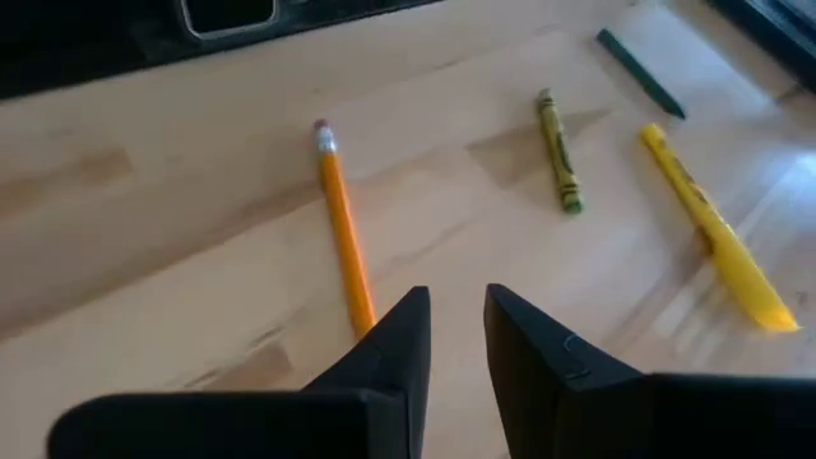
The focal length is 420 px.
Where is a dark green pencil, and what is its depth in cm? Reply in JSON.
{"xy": [643, 74], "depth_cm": 29.7}
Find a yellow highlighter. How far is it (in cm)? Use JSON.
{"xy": [714, 239], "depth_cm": 23.3}
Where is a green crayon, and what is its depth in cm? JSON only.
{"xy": [559, 151], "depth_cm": 23.1}
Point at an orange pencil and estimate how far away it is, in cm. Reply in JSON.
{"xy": [341, 218], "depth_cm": 17.3}
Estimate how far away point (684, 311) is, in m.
0.21
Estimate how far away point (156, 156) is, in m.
0.17
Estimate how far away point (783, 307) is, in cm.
21.7
